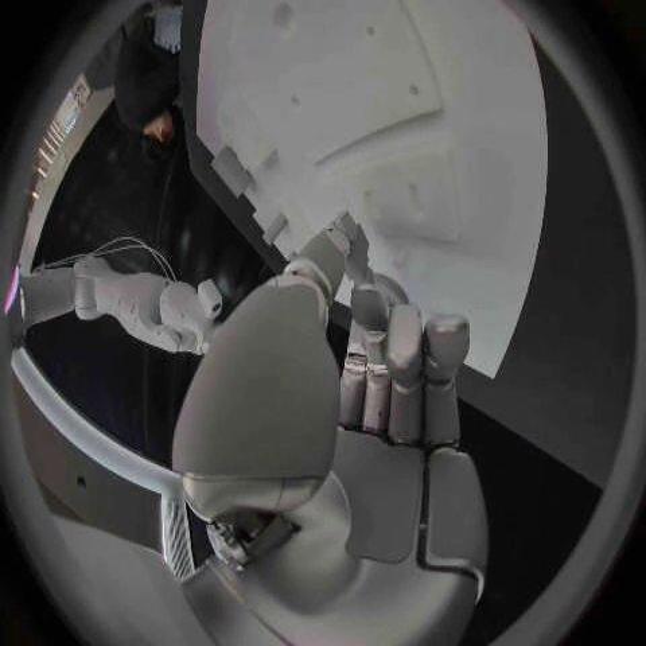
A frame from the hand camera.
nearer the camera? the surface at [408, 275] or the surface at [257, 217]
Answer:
surface at [408, 275]
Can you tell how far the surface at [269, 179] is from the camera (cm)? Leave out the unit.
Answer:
20.5
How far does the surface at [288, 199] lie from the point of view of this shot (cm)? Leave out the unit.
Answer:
20.9
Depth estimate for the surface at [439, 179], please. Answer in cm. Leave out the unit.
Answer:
7.9
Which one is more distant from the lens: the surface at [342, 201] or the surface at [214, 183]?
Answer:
surface at [214, 183]
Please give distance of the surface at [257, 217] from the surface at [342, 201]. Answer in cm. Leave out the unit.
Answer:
22.1
